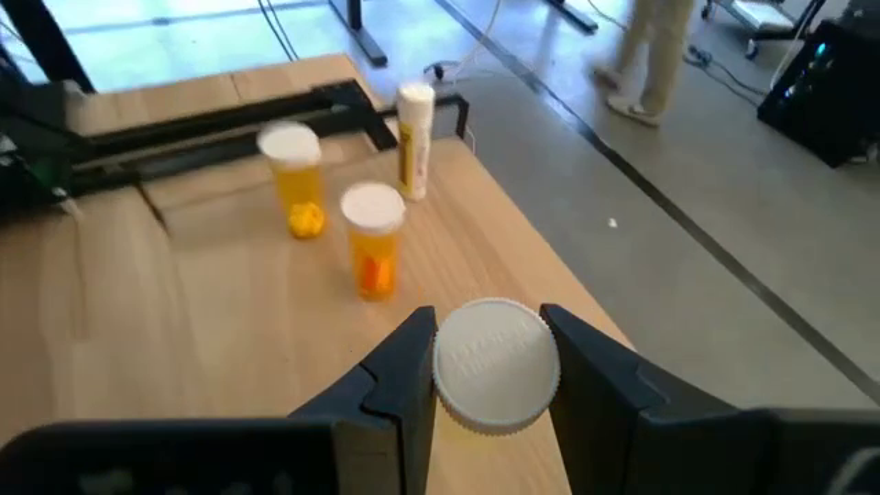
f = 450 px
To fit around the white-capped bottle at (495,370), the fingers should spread 25 millimetres.
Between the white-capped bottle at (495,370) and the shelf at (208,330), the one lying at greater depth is the shelf.
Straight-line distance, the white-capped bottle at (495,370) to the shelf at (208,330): 178 millimetres.
